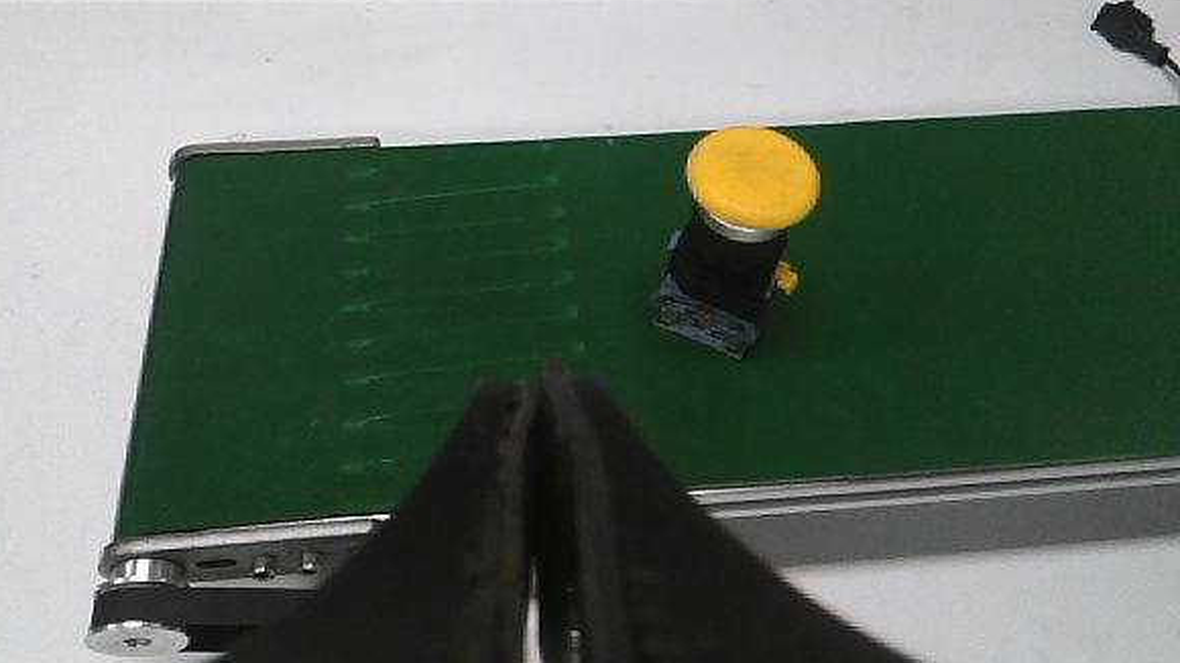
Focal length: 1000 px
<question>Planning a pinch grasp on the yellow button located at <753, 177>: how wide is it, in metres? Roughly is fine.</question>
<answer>0.04 m</answer>
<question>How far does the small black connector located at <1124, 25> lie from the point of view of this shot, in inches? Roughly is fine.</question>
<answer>21 in</answer>
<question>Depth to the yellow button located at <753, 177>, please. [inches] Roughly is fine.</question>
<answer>11 in</answer>
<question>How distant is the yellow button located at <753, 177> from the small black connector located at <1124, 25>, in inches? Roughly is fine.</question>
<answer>14 in</answer>
